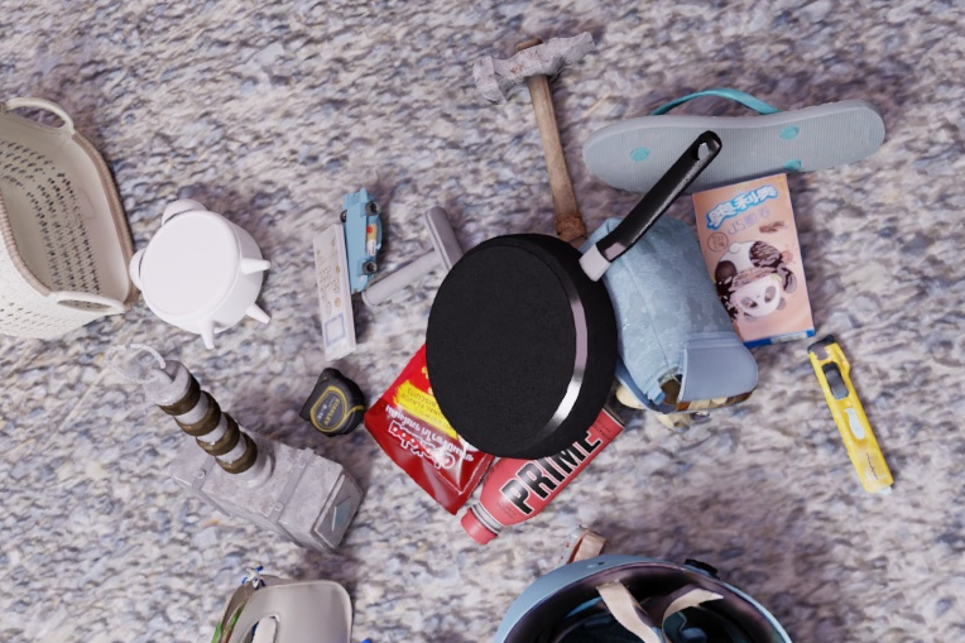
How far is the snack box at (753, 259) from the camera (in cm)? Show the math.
Opposite edges: (738, 182), (767, 343)
Actual size across the view ≈ 15.1 cm
Apparent size = √((767 - 738)² + (343 - 182)²) = 164 px
Focal length ≈ 1160 px
Depth = focal length × actual size / apparent size = 1160 × 15.1 / 164 = 106.8 cm
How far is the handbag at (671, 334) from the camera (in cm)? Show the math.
Opposite edges: (653, 225), (736, 403)
Actual size across the view ≈ 17.4 cm
Apparent size = √((736 - 653)² + (403 - 225)²) = 196 px
Depth = focal length × actual size / apparent size = 1160 × 17.4 / 196 = 103.0 cm
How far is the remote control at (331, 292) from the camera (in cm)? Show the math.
Opposite edges: (327, 228), (340, 358)
Actual size across the view ≈ 13.5 cm
Apparent size = √((340 - 327)² + (358 - 228)²) = 131 px
Depth = focal length × actual size / apparent size = 1160 × 13.5 / 131 = 119.5 cm
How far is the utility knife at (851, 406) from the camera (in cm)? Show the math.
Opposite edges: (819, 338), (882, 492)
Actual size across the view ≈ 14.7 cm
Apparent size = √((882 - 819)² + (492 - 338)²) = 166 px
Depth = focal length × actual size / apparent size = 1160 × 14.7 / 166 = 102.7 cm
